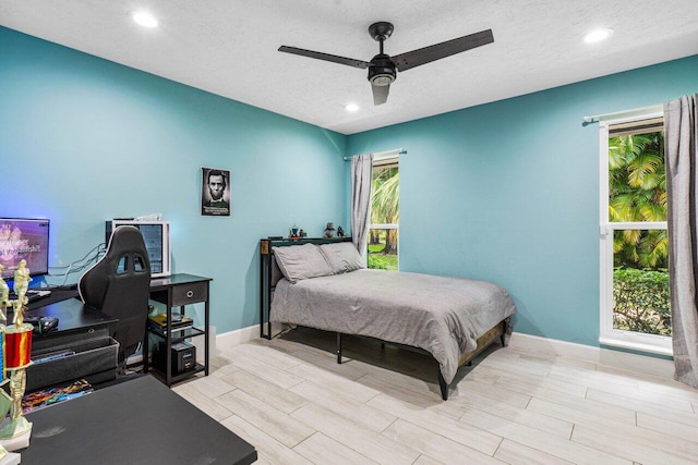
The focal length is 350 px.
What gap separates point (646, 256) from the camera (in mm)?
3104

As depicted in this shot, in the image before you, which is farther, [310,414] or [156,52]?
[156,52]

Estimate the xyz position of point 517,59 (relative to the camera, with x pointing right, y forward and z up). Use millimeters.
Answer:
(1376, 2838, 1417)

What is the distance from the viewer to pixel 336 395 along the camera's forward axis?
8.45ft

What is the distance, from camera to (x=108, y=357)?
4.04 ft

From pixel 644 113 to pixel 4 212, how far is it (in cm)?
502

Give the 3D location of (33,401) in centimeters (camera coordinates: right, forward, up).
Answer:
(-85, 93, -45)

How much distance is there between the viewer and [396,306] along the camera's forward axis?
277 cm

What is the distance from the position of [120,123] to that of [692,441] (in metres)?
4.55

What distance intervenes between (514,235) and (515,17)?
209cm

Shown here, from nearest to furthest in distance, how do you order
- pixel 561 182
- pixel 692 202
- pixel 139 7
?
1. pixel 139 7
2. pixel 692 202
3. pixel 561 182

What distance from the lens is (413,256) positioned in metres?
4.40

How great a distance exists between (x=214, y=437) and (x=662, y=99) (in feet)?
12.9

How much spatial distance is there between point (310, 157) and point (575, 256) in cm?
322

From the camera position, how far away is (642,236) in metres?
3.09

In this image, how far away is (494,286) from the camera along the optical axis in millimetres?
3492

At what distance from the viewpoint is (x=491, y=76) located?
316cm

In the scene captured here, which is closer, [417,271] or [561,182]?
[561,182]

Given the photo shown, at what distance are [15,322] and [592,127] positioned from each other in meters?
4.03

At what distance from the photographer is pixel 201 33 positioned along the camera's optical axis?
2.47m

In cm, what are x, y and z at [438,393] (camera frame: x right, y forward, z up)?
(67, 261, -121)

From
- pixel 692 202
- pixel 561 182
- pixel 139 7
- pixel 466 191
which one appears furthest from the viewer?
pixel 466 191

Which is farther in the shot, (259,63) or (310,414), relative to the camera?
(259,63)
